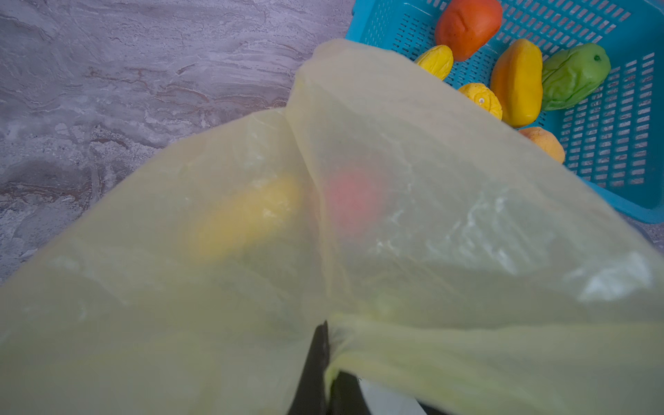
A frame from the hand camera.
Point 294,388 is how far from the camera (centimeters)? 24.0 cm
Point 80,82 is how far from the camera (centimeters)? 27.3 cm
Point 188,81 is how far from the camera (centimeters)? 29.0 cm
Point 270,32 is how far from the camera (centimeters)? 31.6 cm
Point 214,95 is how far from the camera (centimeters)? 29.2 cm
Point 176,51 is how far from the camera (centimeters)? 29.5 cm
